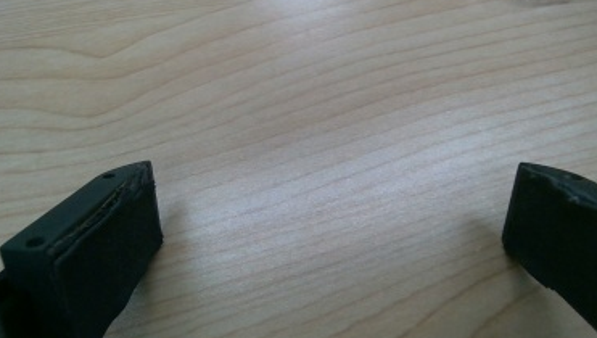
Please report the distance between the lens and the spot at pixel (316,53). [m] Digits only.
0.121

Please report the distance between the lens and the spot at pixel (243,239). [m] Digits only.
0.094

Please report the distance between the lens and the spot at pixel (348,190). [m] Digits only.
0.100

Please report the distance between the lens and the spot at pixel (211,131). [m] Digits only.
0.108

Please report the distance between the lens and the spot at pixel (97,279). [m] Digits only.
0.063

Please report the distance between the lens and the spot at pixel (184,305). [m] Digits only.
0.087

